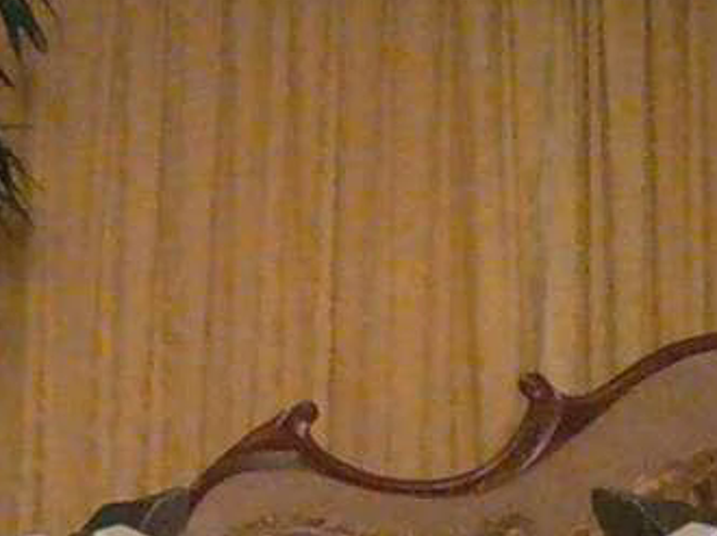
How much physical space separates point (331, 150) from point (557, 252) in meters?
0.757

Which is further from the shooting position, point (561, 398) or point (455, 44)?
point (455, 44)

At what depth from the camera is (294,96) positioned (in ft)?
8.656

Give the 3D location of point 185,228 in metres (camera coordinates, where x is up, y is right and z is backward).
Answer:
(0.117, -0.523, -2.594)

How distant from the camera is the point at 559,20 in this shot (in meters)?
2.705

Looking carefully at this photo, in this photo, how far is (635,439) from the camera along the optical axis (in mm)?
2009

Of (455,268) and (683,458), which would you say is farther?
(455,268)

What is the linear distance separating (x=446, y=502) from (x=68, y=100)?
1639 millimetres

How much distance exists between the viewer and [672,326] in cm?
262.8

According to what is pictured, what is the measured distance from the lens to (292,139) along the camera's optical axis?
2626 millimetres

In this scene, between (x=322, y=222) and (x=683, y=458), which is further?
(x=322, y=222)

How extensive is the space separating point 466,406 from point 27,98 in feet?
5.349

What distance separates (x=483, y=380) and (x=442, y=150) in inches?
28.14

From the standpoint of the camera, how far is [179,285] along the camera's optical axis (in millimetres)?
2584

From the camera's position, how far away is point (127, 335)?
2.570 metres

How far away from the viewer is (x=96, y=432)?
8.364 ft

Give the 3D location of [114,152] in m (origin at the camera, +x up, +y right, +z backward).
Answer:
(0.348, -0.741, -2.601)

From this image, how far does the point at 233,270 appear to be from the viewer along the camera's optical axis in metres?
2.592

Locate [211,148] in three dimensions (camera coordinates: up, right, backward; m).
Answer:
(0.362, -0.446, -2.614)

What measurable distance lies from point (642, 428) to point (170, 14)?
1814mm

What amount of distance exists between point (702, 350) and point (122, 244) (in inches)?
65.13
